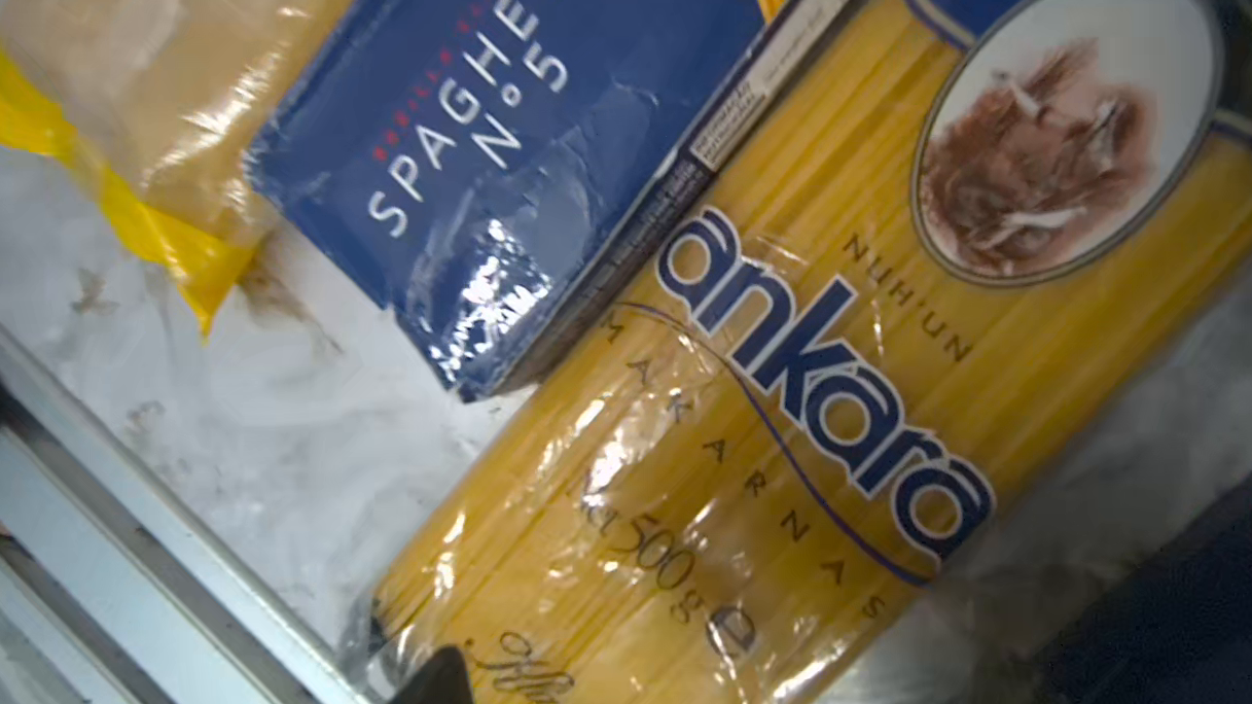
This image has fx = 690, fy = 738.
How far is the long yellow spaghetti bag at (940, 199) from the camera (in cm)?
11.7
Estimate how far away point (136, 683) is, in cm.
18.7
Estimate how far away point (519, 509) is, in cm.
13.4
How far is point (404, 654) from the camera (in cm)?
13.8
